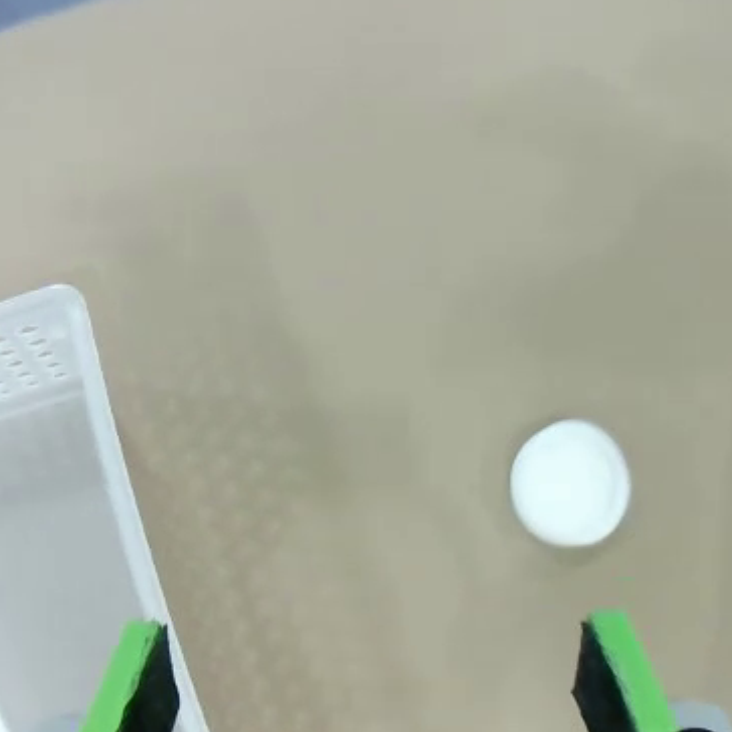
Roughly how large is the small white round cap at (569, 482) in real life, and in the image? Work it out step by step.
True size ≈ 5.6 cm
Opposite edges: (569, 420), (569, 547)
Apparent size = 547 - 420 = 127 px
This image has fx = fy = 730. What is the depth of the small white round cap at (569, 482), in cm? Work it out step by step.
Depth = focal length · true size / apparent size = 730 · 5.6 / 127 = 32.2 cm
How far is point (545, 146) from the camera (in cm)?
35.2
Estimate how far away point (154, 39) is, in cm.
32.3
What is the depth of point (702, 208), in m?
0.366
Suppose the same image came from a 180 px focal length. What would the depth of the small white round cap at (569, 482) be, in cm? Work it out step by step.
Depth = focal length · true size / apparent size = 180 · 5.6 / 127 = 7.9 cm
